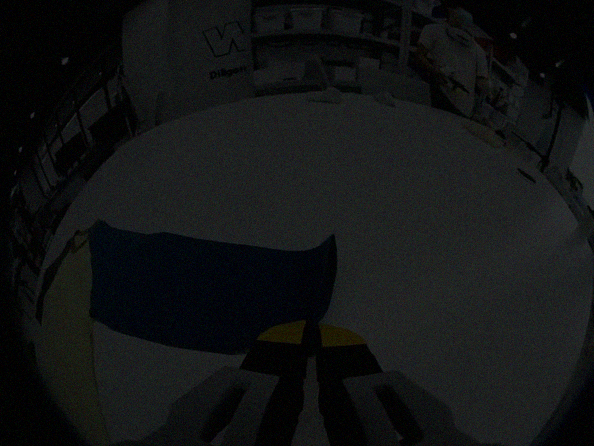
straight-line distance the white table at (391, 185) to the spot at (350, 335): 0.21 m
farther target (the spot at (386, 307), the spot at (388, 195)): the spot at (388, 195)
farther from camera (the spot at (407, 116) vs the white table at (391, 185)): the spot at (407, 116)
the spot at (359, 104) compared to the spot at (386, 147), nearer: the spot at (386, 147)
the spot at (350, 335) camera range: 0.09 m
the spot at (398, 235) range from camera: 0.19 m
